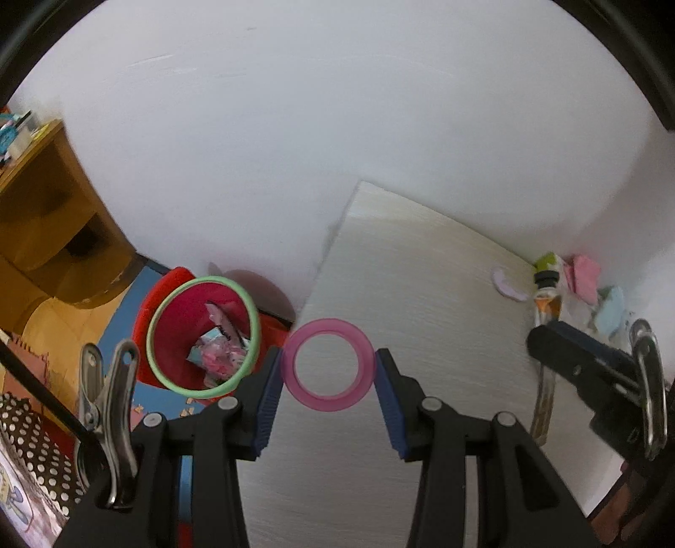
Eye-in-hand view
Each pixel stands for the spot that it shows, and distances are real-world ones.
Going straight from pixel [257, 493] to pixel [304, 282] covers 18 in.
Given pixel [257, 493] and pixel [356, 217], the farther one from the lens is pixel [356, 217].
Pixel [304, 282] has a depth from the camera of 23 in.
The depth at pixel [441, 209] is 11 in.
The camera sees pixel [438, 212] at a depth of 11 in.
